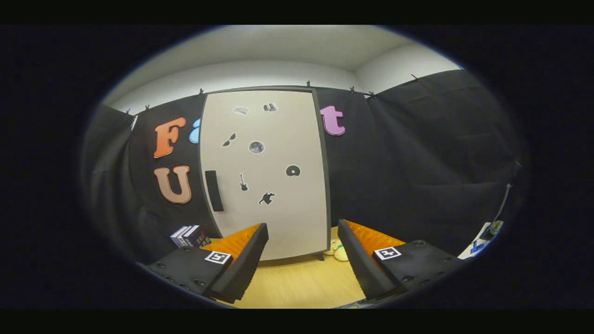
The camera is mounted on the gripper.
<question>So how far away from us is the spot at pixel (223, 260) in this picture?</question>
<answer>The camera is 6.9 centimetres from the spot at pixel (223, 260).</answer>
